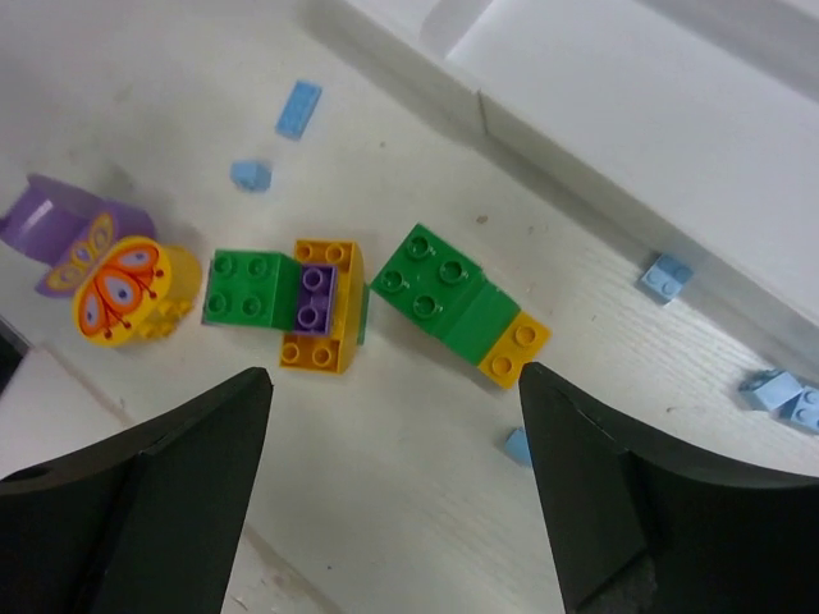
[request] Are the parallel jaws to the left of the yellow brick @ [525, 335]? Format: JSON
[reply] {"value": true}
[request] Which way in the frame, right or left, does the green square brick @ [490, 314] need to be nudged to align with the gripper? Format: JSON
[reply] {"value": "left"}
